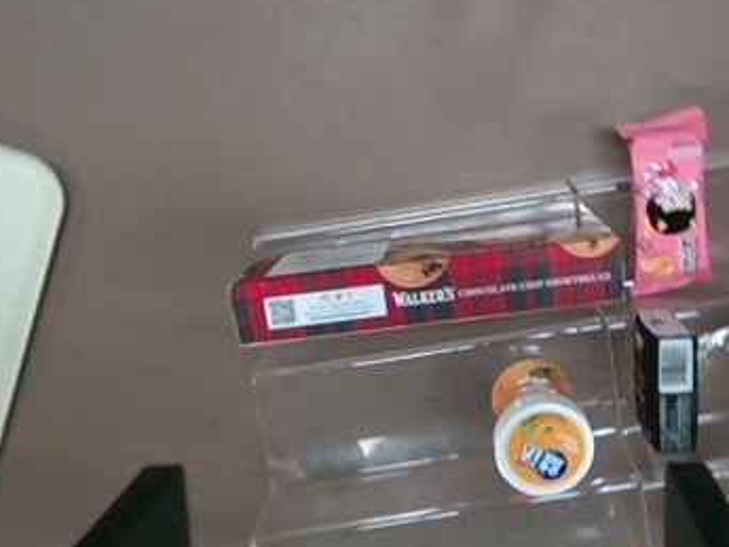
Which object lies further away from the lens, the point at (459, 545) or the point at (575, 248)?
the point at (459, 545)
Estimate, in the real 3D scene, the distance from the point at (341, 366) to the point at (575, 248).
Roughly 0.212m.
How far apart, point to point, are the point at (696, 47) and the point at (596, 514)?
Somewhere around 0.343m.
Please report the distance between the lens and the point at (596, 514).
The point at (596, 514) sits about 0.571m away.
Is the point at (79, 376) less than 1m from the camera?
Yes
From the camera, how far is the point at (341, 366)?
About 0.617m.
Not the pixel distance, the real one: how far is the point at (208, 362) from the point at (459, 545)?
About 0.228m apart.
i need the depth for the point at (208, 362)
About 0.642m from the camera.
